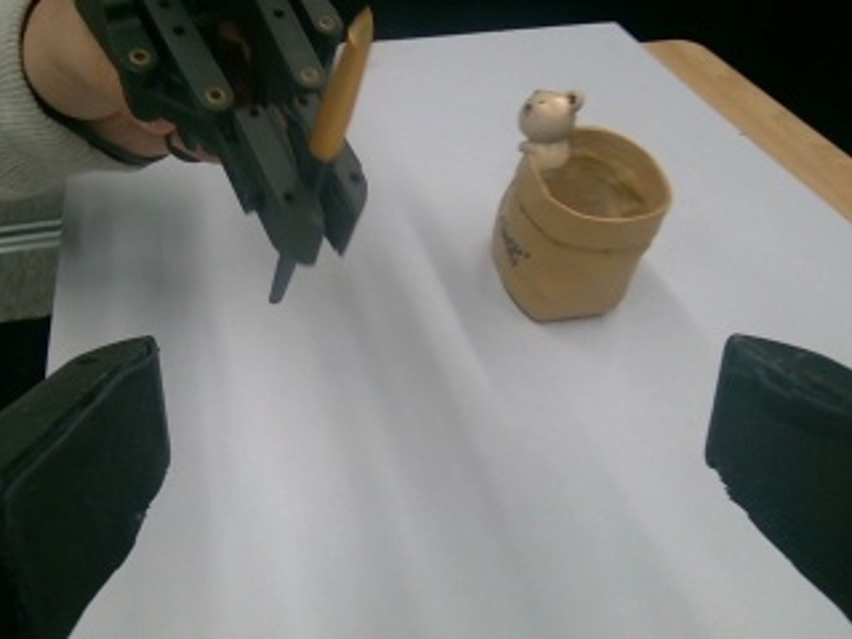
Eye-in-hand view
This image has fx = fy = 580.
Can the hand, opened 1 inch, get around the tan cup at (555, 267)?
No.
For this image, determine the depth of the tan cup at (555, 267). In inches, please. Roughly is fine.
Looks like 11 inches.
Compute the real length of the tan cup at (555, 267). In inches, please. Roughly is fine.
My estimate is 4 inches.
